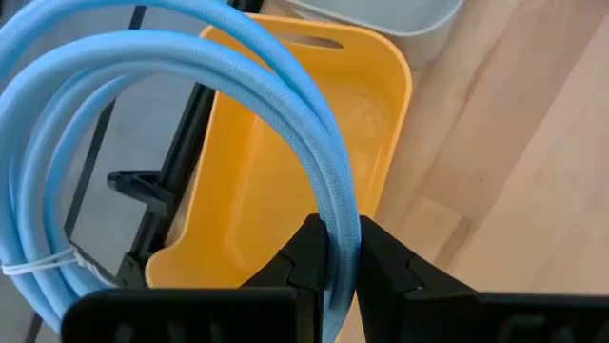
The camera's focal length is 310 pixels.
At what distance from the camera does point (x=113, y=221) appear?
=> 148.3 cm.
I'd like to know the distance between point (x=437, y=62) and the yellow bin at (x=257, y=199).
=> 18.2 cm.
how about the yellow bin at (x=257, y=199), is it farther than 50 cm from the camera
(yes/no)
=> No.
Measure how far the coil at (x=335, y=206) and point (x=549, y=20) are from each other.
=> 22.3 cm.
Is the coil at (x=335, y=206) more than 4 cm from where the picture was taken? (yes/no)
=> Yes.
